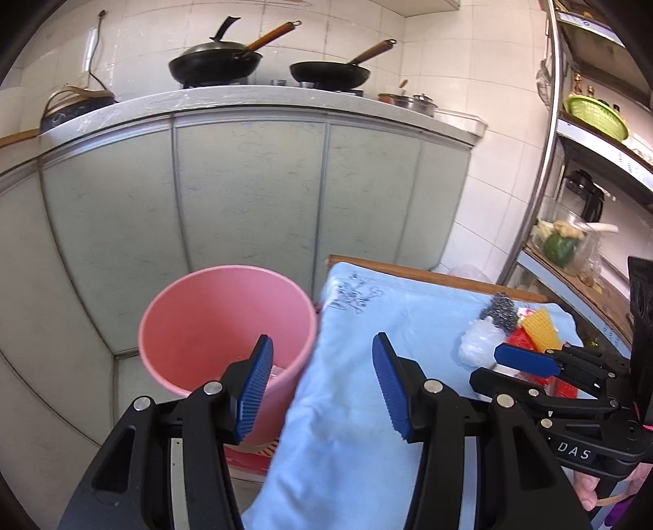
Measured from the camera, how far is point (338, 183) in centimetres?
71.8

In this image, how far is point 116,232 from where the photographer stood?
18.04 inches

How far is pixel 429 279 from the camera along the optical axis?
1.328ft

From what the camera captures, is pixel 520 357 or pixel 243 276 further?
pixel 243 276

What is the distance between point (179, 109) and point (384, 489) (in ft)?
2.259

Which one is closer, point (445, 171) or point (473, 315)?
point (473, 315)

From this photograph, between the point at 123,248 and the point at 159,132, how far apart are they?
0.986ft

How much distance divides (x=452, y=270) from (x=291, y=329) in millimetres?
1051

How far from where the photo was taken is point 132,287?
0.554 metres

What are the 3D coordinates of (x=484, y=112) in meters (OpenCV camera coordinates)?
(0.724, -0.745, 0.782)

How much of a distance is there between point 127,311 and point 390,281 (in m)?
0.722

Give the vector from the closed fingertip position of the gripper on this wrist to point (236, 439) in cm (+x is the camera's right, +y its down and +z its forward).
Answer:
(-2.7, 1.5, -6.8)

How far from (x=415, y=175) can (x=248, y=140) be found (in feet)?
2.023

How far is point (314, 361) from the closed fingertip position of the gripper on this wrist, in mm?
134

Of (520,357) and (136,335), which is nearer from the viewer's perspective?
(520,357)

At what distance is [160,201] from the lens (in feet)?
1.605

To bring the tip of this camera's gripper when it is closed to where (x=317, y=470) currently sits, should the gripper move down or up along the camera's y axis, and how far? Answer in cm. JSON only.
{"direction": "down", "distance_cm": 12.1}

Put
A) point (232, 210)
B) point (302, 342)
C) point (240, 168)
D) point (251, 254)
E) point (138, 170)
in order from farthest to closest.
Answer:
point (251, 254)
point (232, 210)
point (240, 168)
point (138, 170)
point (302, 342)

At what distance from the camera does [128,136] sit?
361mm

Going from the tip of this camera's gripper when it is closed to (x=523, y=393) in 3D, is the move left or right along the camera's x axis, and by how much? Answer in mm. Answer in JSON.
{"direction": "right", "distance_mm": 115}

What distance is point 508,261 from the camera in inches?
22.98

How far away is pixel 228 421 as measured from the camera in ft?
0.213

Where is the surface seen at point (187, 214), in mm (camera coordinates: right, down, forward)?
(-340, -155, 547)

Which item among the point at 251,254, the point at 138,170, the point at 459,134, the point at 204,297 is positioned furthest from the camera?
the point at 459,134

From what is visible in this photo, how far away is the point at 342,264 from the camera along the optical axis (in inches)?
16.01

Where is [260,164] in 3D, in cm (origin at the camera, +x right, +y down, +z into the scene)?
(-16.1, -28.2, 57.3)

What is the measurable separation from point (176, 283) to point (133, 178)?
13.46 inches
